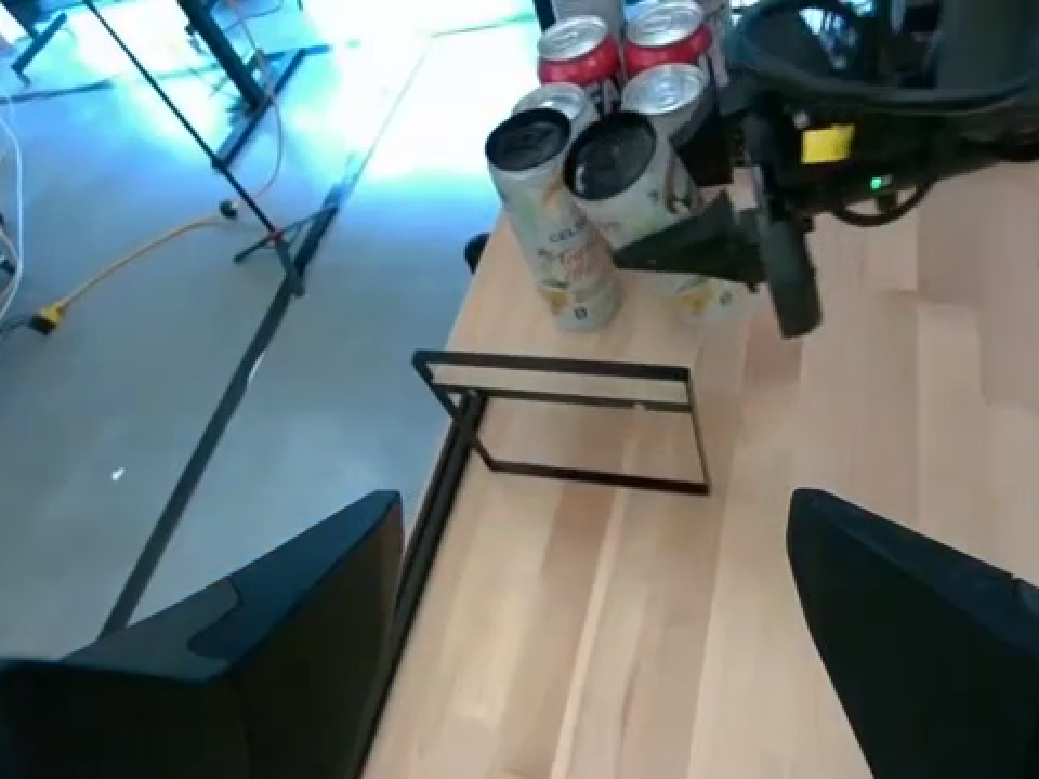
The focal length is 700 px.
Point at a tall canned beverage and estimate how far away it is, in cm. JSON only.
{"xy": [529, 141], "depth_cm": 42.3}
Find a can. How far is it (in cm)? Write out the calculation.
Pixel: (576, 46)
Opposite edges: (540, 64), (620, 64)
Span in the image = 620 − 540 = 80 px
Physical span ≈ 6.0 cm
Depth = focal length × physical span / span in the image = 700 × 6.0 / 80 = 52.5 cm
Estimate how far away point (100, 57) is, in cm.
375.8
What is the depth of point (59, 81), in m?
3.748
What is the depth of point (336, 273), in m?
2.229
